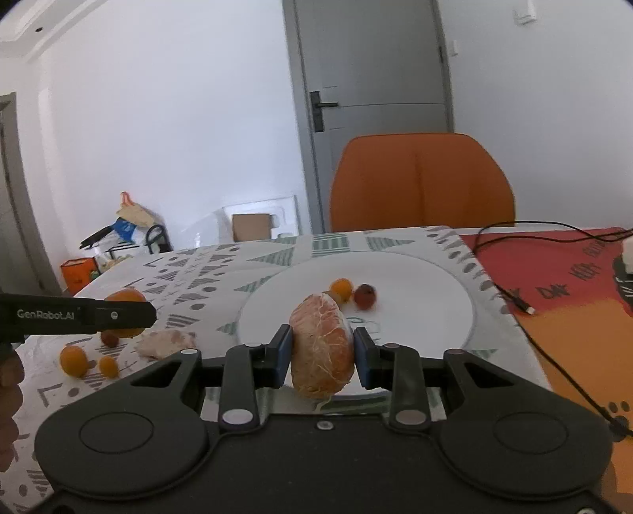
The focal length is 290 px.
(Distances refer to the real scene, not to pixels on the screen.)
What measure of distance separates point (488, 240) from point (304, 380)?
1.404 ft

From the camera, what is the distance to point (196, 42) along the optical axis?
129.5cm

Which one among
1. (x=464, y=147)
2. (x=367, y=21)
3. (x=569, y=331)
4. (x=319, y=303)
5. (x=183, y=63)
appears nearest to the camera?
(x=319, y=303)

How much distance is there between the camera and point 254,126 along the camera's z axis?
1540mm

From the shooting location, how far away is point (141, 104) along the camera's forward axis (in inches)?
57.39

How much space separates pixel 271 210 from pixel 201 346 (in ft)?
4.965

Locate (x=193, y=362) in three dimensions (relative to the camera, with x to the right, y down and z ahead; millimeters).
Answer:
(-39, 30, 79)

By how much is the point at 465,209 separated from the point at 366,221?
265mm

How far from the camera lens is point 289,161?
63.81 inches

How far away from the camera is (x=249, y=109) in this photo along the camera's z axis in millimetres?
1496

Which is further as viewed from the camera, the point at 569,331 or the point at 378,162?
the point at 378,162

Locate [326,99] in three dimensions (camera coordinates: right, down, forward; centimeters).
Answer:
(0.3, -89.0, 145.8)

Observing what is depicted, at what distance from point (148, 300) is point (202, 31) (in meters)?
1.773

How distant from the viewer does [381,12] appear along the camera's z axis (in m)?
1.205

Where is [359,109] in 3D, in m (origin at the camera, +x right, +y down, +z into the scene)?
(0.189, -0.837, 1.473)

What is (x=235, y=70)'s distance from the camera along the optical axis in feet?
4.559

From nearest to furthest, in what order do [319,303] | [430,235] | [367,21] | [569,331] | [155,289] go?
[319,303], [569,331], [155,289], [430,235], [367,21]

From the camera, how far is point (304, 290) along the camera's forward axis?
31.9cm

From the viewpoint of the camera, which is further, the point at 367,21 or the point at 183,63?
the point at 183,63

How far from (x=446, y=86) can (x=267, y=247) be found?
59.97 inches

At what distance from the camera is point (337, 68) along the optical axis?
137.7cm

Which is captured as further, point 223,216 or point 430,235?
point 223,216

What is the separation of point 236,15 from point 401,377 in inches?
76.80
